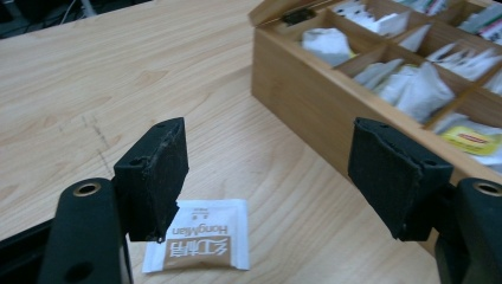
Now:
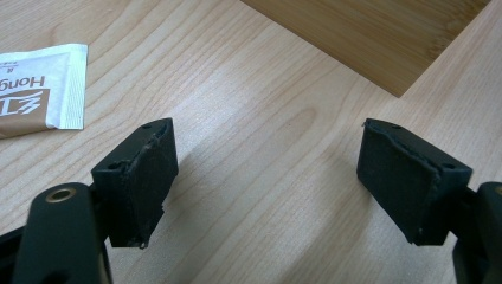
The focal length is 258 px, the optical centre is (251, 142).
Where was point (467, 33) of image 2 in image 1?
out of view
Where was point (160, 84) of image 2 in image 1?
[296, 242]
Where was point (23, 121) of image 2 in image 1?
[218, 260]
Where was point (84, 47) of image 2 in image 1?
[244, 202]
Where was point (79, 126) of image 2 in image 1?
[247, 266]
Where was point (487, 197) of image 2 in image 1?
on the gripper
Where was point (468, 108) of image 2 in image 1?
out of view
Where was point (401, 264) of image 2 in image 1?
out of view
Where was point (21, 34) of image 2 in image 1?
[204, 184]
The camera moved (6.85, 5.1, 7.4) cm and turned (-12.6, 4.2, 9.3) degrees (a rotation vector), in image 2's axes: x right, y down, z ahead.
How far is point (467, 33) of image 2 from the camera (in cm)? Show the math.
Match in image 1: out of view, so can't triangulate
Estimated depth ≈ 13.8 cm
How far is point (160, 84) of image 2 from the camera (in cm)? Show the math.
Match in image 1: (296, 242)
Lens distortion: small
Without the rotation = (296, 242) rotated by (12.6, -4.2, -9.3) degrees = (285, 174)
Shift in x = 285 − 160 = 125 px
Pixels from centre = 285 − 251 = 34 px
Depth = (focal length × move right − pixels from centre × move ahead) ÷ shift = (258 × 6.85 − 34 × 7.4) ÷ 125 = (1767.3 − 251.6) ÷ 125 = 1515.7 ÷ 125 = 12.1 cm
